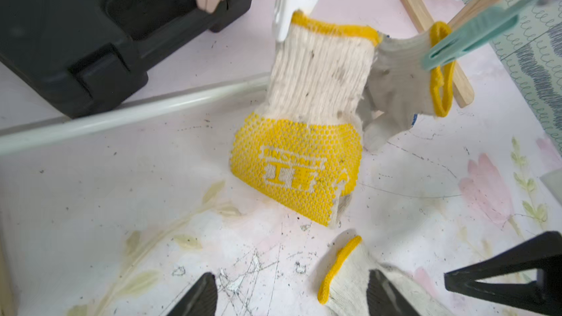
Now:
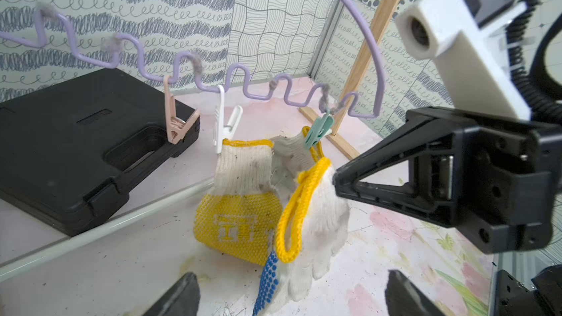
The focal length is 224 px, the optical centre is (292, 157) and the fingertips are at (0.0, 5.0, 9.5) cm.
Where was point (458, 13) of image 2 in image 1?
out of view
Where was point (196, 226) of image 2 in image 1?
[234, 157]
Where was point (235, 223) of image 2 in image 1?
[290, 163]
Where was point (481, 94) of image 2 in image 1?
out of view
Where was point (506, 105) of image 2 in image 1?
out of view
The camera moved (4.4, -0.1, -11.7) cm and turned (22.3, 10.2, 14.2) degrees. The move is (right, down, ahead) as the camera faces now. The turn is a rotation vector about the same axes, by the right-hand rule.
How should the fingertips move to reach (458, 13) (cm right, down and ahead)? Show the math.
Match in image 1: out of view, so can't triangulate
Depth ≈ 11.8 cm
Right of the camera ≈ 8.8 cm
Down from the camera ≈ -7.1 cm
From the fingertips = (right, down, depth) - fingertips = (8.8, -7.1, 11.8) - (0.0, 5.0, 9.5) = (8.8, -12.1, 2.3) cm
If I closed now, would that point be between the fingertips? no
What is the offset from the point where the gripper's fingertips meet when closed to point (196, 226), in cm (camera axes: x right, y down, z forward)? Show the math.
Match in image 1: (234, 157)
Lens distortion: small, but non-square pixels can throw off triangulation
Depth ≈ 27.6 cm
Right of the camera ≈ -11.7 cm
Down from the camera ≈ 7.9 cm
From the fingertips = (right, down, depth) - fingertips = (-11.7, 7.9, 27.6) - (0.0, 5.0, 9.5) = (-11.7, 2.9, 18.1) cm
If I closed now, would that point be between the fingertips? no
